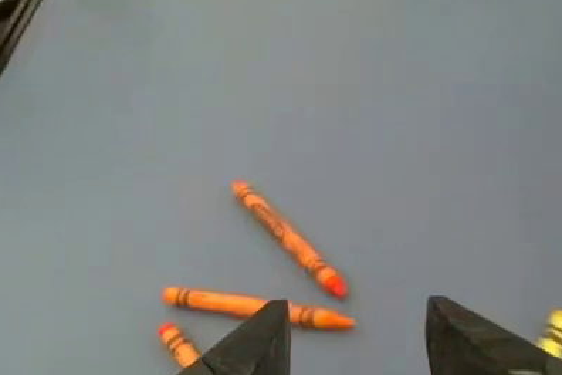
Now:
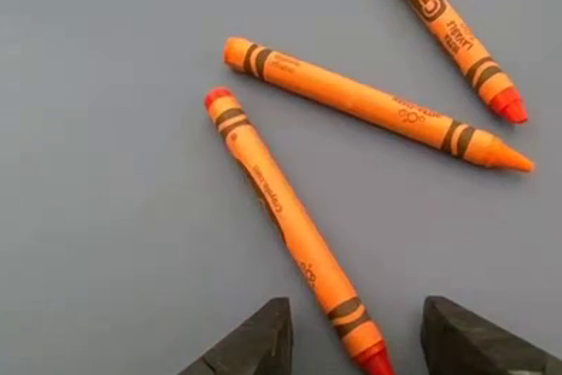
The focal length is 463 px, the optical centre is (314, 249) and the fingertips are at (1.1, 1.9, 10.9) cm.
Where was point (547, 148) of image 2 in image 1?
[364, 307]
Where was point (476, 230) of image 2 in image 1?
[328, 372]
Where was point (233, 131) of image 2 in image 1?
[178, 348]
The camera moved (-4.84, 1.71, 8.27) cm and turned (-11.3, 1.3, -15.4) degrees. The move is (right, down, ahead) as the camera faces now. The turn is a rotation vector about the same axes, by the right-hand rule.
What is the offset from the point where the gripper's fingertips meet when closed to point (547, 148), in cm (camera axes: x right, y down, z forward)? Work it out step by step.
In image 1: (364, 307)
Lens distortion: small
Corrected for the turn = (364, 307) rotated by (11.3, -1.3, 15.4) degrees = (348, 226)
Shift in x = 348 - 547 = -199 px
Pixels from centre = 348 - 314 = 34 px
Depth = (focal length * move right - pixels from centre * move ahead) / shift = (463 * (-4.84) - 34 * 8.27) / (-199) = (-2240.92 - 281.18) / (-199) = -2522.1 / (-199) = 12.7 cm
Right of the camera = (x - centre x) * depth / focal length = (547 - 314) * 12.7 / 463 = 6.4 cm
Down from the camera = (y - centre y) * depth / focal length = (148 - 249) * 12.7 / 463 = -2.8 cm
Offset = (right, down, depth) - fingertips = (6.4, -2.8, 12.7) - (1.1, 1.9, 10.9) = (5.3, -4.7, 1.8) cm
Between the fingers? no
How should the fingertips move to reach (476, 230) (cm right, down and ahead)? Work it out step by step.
In image 1: (328, 372)
Lens distortion: small
Corrected for the turn = (328, 372) rotated by (11.3, -1.3, 15.4) degrees = (297, 277)
Shift in x = 297 - 476 = -179 px
Pixels from centre = 297 - 314 = -17 px
Depth = (focal length * move right - pixels from centre * move ahead) / shift = (463 * (-4.84) - (-17) * 8.27) / (-179) = (-2240.92 - (-140.59)) / (-179) = -2100.33 / (-179) = 11.7 cm
Right of the camera = (x - centre x) * depth / focal length = (476 - 314) * 11.7 / 463 = 4.1 cm
Down from the camera = (y - centre y) * depth / focal length = (230 - 249) * 11.7 / 463 = -0.5 cm
Offset = (right, down, depth) - fingertips = (4.1, -0.5, 11.7) - (1.1, 1.9, 10.9) = (3.0, -2.4, 0.8) cm
Between the fingers? no
